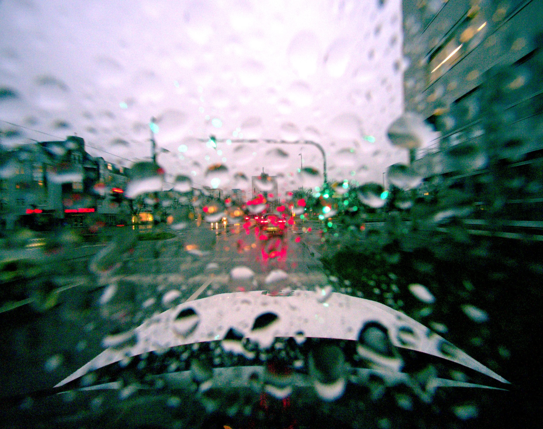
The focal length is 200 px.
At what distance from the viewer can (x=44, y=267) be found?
443cm

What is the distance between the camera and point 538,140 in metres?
7.27

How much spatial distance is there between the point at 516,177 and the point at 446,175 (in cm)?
304

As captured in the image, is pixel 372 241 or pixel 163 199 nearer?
pixel 372 241

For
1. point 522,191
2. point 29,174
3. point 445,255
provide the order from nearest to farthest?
point 445,255 < point 522,191 < point 29,174

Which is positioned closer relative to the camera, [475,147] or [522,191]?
[522,191]

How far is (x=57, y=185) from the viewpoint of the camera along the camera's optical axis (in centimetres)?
4113

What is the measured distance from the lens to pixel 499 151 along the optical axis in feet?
27.8

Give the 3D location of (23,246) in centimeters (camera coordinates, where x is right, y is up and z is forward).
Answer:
(-507, -65, 409)

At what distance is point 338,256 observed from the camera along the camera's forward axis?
6429mm

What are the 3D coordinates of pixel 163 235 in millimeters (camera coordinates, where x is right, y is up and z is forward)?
(-8021, -1571, 14572)

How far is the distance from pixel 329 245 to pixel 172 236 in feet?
36.7

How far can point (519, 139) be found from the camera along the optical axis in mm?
7820

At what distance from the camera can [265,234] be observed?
41.8ft

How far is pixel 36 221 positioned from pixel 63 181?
55193mm

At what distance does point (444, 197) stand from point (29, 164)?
6725cm

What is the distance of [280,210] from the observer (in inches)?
508

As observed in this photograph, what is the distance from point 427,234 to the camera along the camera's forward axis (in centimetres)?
1045

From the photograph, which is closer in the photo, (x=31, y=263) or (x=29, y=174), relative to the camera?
(x=31, y=263)

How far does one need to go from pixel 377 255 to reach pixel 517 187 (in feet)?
25.3

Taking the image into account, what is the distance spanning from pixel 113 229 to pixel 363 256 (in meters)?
20.4

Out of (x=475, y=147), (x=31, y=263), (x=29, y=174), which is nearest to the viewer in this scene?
(x=31, y=263)

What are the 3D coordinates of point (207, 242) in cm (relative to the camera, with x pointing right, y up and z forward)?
(-1517, -637, 4545)
